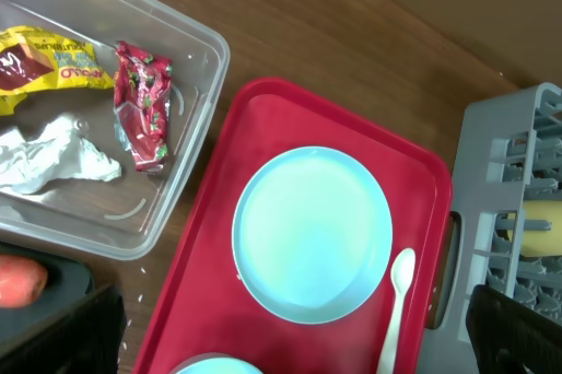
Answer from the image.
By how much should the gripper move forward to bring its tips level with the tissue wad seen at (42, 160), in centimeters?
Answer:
19.1 cm.
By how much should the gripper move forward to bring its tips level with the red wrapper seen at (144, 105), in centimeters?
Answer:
25.1 cm.
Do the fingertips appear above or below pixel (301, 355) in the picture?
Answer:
Above.
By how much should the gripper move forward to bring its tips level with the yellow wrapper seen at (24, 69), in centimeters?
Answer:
20.6 cm.
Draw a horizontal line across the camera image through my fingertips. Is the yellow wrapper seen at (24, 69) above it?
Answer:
Yes.
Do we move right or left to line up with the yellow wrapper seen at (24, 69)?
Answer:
Left.
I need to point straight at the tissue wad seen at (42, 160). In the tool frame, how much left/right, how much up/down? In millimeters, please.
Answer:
209 mm left and 40 mm down.
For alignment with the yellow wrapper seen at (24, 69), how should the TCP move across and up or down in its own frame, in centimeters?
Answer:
21.1 cm left and 2.9 cm up.
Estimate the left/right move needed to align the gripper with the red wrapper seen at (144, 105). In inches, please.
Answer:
5.6 in left.
